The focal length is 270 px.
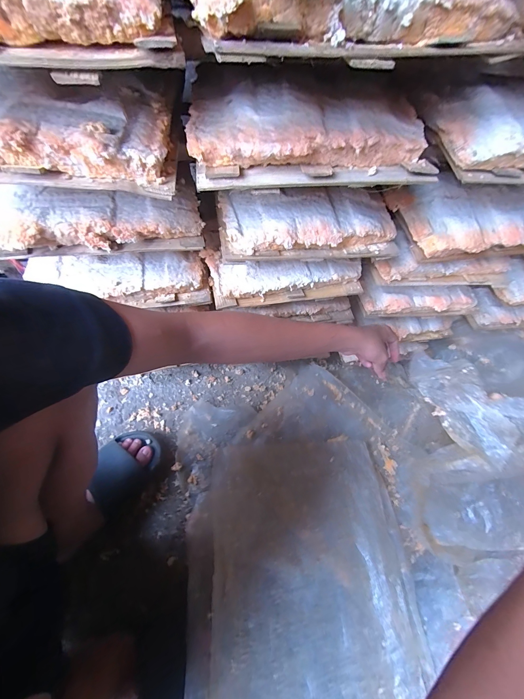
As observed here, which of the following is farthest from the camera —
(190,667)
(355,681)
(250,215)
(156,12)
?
(355,681)

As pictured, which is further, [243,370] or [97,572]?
[243,370]

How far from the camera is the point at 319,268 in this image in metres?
0.391

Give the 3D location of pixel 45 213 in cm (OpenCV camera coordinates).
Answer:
(-22.0, -13.8, 27.8)

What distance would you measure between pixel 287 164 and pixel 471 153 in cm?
17.2

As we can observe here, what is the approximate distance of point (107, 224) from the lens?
0.288m

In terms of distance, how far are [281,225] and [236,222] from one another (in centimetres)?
5.7

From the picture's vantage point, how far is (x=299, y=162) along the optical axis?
254 mm

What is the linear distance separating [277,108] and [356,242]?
0.166 m

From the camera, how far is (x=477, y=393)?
0.338 meters

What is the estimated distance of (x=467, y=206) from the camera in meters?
0.358

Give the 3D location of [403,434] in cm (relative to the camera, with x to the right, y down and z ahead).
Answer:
(31.3, 18.8, 60.3)

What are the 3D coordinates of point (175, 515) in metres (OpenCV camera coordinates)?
(-0.163, 0.315, 0.518)

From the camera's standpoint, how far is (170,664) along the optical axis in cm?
38.0

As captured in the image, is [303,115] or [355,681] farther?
[355,681]

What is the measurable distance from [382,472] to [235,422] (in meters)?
0.326

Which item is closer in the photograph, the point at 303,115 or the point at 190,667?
the point at 303,115

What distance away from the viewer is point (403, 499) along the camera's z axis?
0.532 metres

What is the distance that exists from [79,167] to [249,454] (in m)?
0.515

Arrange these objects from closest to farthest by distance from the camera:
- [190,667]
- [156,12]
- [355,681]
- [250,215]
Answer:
1. [156,12]
2. [250,215]
3. [190,667]
4. [355,681]

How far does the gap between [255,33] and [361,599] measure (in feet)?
2.325

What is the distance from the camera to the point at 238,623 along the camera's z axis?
0.426 metres

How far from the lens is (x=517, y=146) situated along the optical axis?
24.8cm
